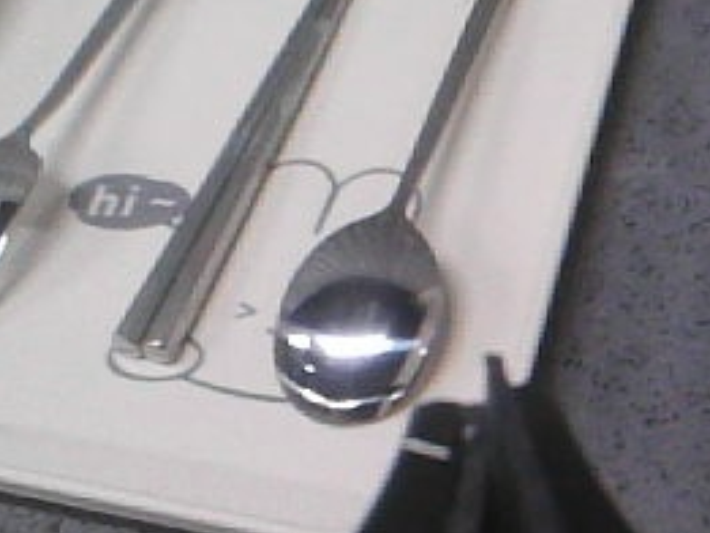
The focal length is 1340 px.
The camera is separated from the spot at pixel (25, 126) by 0.347 metres.
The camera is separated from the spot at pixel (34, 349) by 0.315 metres.
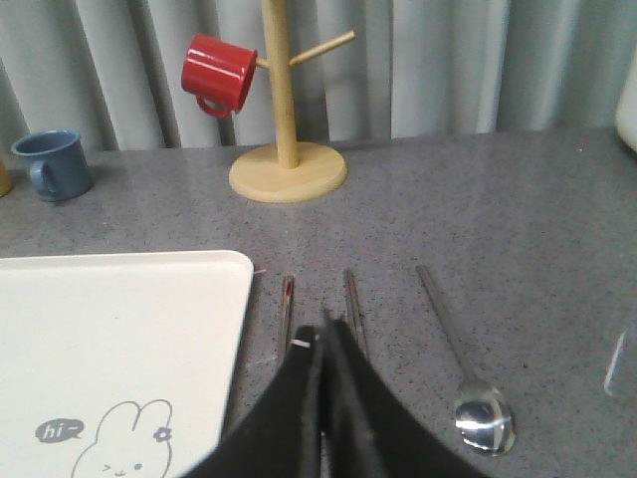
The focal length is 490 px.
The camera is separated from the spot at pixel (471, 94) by 0.677 metres.
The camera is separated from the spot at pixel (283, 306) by 0.417 metres.
